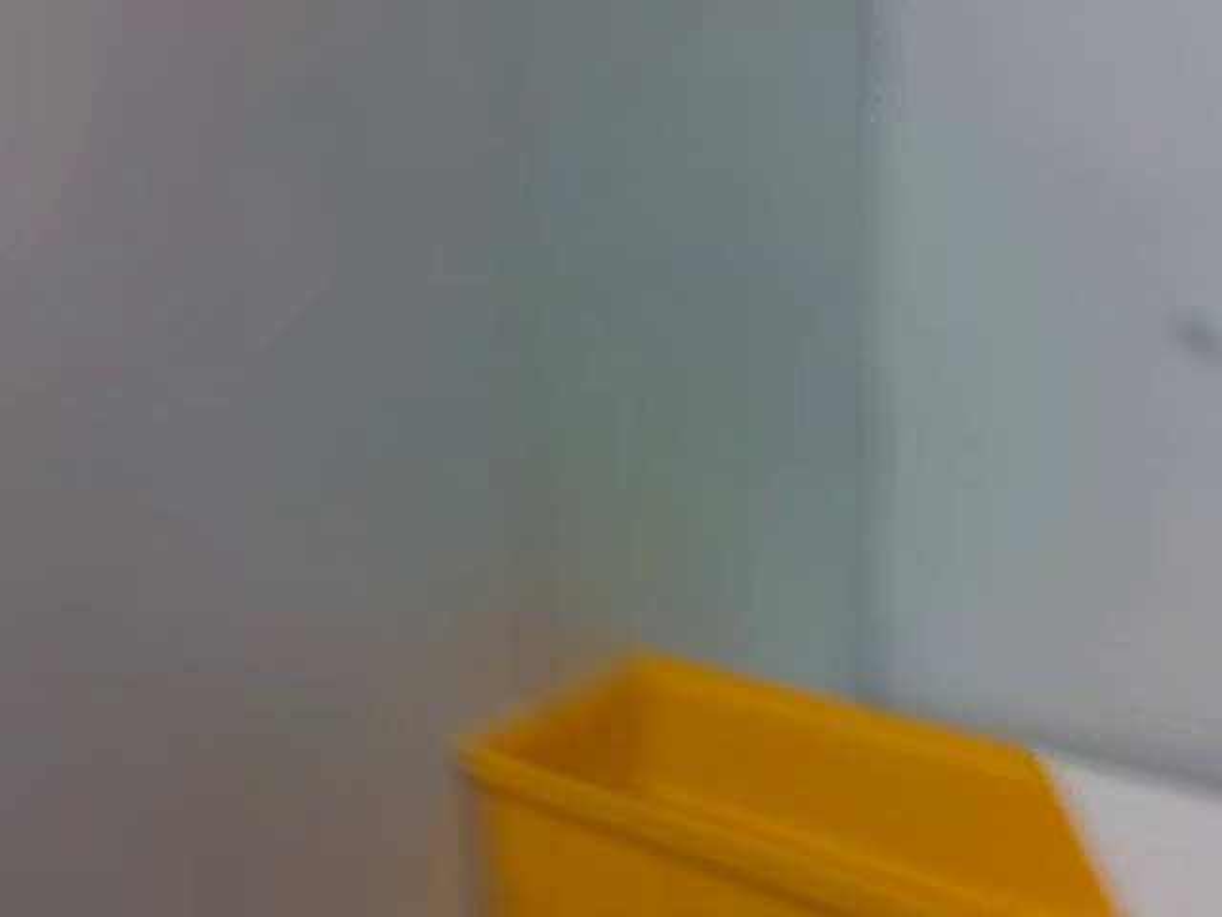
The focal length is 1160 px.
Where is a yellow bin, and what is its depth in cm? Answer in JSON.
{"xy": [676, 788], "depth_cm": 55.7}
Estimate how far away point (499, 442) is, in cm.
44.4
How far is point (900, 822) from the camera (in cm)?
50.3
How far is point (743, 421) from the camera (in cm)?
60.3
